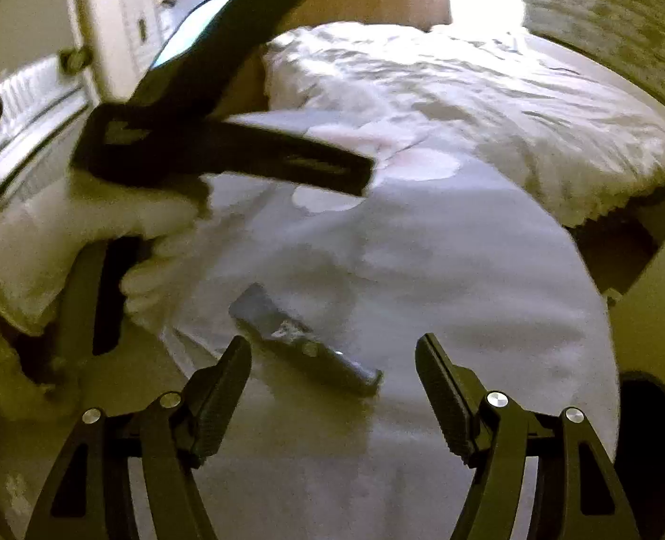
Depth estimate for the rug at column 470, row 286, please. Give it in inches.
6.3

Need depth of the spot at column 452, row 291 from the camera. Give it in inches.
6.3

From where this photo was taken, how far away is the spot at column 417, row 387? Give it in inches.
5.3

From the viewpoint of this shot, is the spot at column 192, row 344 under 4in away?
no

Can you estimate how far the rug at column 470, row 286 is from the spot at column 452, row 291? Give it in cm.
1.2

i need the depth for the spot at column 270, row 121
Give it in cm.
31.8

